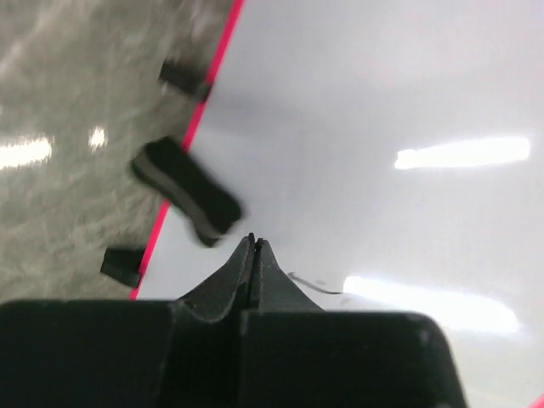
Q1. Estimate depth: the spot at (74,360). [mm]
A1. about 30 millimeters

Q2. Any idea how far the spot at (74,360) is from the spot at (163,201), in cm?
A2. about 24.2 centimeters

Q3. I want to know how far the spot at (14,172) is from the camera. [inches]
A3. about 8.2 inches

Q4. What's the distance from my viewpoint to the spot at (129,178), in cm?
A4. about 24.2 centimeters

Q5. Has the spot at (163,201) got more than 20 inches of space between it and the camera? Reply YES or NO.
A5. NO

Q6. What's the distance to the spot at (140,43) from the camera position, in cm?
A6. about 20.4 centimeters

